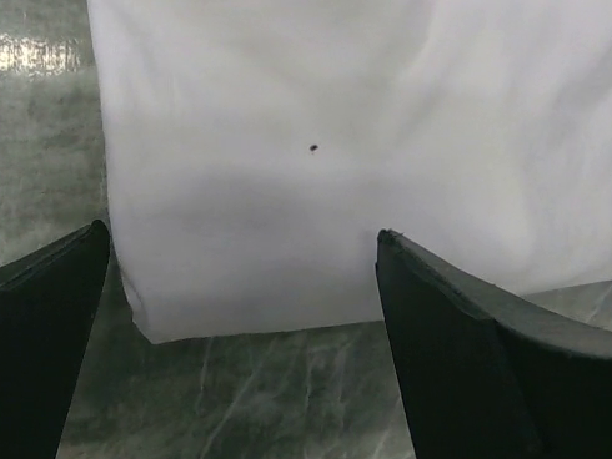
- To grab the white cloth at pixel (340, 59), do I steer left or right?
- Going by the photo, right.
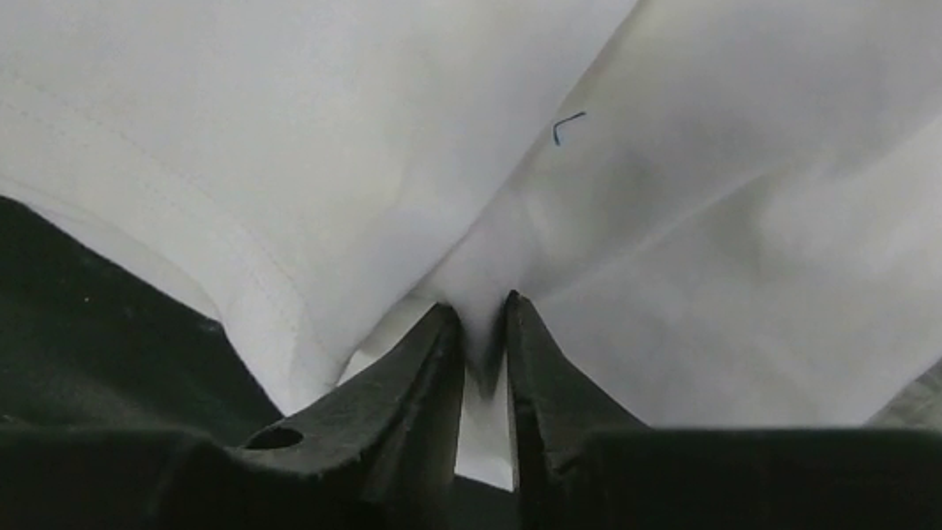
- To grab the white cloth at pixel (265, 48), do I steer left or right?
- Going by the photo, left.
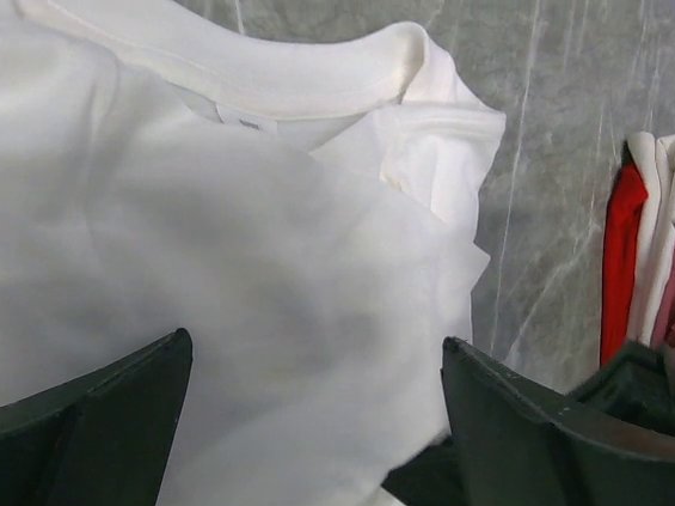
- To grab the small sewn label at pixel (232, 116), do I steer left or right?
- Going by the photo, left.
